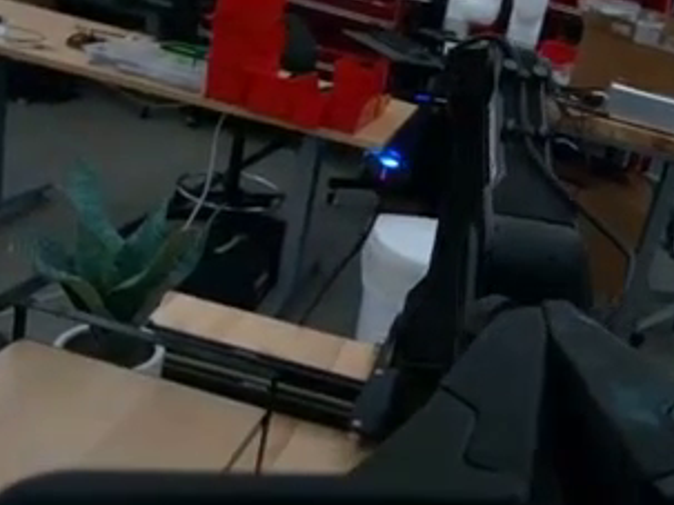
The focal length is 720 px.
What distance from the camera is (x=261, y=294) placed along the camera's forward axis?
9.881 ft

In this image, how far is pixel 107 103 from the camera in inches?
199.35

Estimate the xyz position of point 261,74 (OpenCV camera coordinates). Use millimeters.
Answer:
(-247, -605, 2518)

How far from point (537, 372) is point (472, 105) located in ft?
1.79

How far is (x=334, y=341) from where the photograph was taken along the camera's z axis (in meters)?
0.98

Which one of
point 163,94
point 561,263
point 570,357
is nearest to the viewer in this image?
point 570,357

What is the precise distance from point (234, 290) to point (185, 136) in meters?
2.07

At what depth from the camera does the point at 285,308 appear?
2984 millimetres

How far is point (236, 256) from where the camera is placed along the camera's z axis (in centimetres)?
314.2

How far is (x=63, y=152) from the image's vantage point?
13.210 feet

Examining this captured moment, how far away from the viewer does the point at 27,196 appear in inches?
133.84

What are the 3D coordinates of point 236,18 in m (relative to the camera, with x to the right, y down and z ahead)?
(-0.323, -0.779, 2.473)

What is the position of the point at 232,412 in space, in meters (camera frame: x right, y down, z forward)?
(-0.073, 0.116, 0.557)

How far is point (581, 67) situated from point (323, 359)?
2.14 m

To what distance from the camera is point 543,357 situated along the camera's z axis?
0.08 m

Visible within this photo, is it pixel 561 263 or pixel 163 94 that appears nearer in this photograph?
pixel 561 263

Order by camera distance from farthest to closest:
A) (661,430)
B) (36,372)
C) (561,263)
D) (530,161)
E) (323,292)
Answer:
(323,292) > (36,372) > (530,161) > (561,263) > (661,430)

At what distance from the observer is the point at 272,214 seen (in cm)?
345.9

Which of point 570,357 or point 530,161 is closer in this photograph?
point 570,357

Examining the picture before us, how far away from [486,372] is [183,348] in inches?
31.11

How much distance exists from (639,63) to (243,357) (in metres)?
2.26

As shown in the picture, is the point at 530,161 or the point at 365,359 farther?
the point at 365,359

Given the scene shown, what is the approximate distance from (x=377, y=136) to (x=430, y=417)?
101.37 inches
